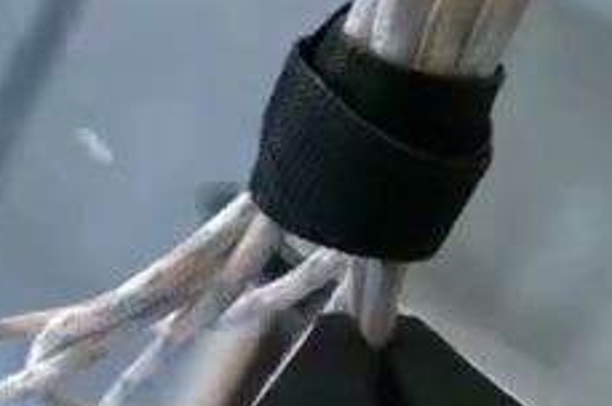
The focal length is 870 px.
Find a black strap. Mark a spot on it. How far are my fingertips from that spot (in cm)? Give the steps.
Where the fingertips would meet: pixel (367, 373), depth ≈ 11.0 cm
Black strap: pixel (372, 148), depth ≈ 8.5 cm
Forward = object depth - fingertip depth = 8.5 - 11.0 = -2.5 cm
Right of the fingertips ≈ -0.2 cm
Down from the fingertips ≈ -2.6 cm
Straight-line distance = √(forward² + right² + down²) = √((-2.5)² + (-0.2)² + (-2.6)²) = 3.6 cm
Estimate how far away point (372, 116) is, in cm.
8.6
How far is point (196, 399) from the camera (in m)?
0.431
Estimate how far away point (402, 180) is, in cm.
8.6
